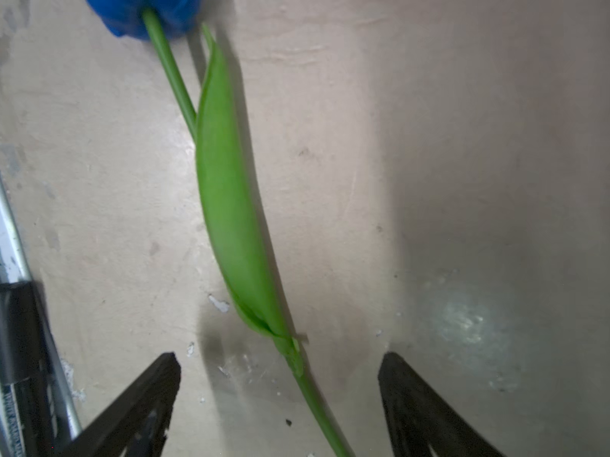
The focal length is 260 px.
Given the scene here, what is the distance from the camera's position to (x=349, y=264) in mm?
103

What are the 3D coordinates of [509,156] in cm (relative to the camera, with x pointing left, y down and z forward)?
(-7.1, -2.4, 9.9)

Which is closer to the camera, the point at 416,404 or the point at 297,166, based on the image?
the point at 416,404

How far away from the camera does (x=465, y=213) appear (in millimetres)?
101

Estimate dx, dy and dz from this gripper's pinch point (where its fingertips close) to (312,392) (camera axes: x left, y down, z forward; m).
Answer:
(-0.013, 0.016, 0.016)

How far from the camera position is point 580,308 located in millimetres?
107

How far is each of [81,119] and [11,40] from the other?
0.040 m

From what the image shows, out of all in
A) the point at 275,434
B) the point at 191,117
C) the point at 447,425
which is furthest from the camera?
the point at 275,434

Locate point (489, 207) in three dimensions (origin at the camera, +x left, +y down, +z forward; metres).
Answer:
(-0.066, -0.007, 0.101)

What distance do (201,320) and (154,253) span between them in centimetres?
3.3

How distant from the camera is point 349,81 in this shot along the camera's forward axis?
0.094 meters

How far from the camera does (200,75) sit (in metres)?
0.093

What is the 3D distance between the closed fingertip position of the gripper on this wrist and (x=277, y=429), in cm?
3.8

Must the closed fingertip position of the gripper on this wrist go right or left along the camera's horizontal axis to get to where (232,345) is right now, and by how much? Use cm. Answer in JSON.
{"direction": "left", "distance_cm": 2.0}

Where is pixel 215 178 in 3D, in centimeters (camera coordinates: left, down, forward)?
(3.2, -1.7, 8.9)

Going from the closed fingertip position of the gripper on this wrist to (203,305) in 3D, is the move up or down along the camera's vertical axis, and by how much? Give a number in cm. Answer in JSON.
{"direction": "up", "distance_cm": 1.9}

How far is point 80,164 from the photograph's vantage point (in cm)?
9.6

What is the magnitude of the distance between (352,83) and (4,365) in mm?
175

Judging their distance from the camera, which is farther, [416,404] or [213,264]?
[213,264]

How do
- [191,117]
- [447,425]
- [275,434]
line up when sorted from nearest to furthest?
[447,425] < [191,117] < [275,434]

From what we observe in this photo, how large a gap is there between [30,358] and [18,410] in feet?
0.069

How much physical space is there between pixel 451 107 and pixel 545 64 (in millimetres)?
31

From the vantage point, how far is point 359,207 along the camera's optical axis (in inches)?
3.96

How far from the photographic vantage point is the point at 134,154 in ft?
0.316

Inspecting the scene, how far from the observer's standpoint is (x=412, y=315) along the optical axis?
10.7cm

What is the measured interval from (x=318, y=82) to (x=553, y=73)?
0.078m

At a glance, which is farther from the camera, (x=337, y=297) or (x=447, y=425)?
(x=337, y=297)
